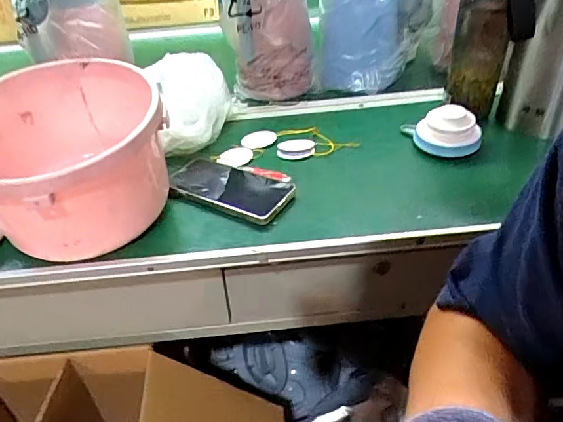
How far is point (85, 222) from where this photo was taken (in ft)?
1.457

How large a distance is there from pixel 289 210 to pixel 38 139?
33.8cm

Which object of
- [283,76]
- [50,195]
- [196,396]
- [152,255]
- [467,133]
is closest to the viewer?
[50,195]

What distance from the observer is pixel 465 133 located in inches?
24.54

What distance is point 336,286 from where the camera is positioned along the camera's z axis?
575 mm

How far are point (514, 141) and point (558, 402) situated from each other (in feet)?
1.609

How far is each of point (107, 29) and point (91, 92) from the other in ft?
0.919

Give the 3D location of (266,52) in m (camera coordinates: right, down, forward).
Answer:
(-0.027, -0.284, 0.807)

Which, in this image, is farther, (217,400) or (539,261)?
(217,400)

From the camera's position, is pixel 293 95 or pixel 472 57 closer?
pixel 472 57

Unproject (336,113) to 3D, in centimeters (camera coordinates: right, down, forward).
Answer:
(9.5, -17.0, 79.1)

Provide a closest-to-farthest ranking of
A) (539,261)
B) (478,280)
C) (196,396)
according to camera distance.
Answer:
(539,261) < (478,280) < (196,396)

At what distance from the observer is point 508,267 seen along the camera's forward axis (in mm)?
312

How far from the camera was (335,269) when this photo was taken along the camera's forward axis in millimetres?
556

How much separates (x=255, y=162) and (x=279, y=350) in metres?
0.471

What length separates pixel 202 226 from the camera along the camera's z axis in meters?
0.535

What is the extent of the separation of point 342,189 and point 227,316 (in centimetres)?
22.4

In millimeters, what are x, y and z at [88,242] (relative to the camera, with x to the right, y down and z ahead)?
(-204, 34, 467)

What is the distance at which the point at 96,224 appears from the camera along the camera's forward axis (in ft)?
1.507

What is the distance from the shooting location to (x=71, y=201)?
1.356 feet

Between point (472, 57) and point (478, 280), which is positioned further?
point (472, 57)

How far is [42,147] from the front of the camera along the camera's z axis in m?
0.579

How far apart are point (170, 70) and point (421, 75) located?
52.3cm
